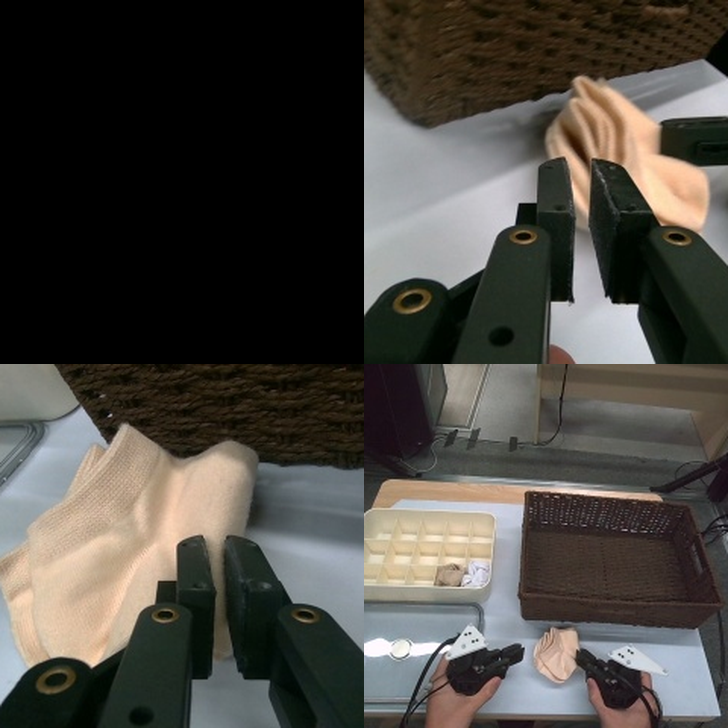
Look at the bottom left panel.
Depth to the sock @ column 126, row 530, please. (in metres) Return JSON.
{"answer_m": 0.104}

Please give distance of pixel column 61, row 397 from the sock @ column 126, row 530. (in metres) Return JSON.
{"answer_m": 0.207}

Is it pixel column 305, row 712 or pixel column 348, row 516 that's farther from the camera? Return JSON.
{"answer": "pixel column 348, row 516"}

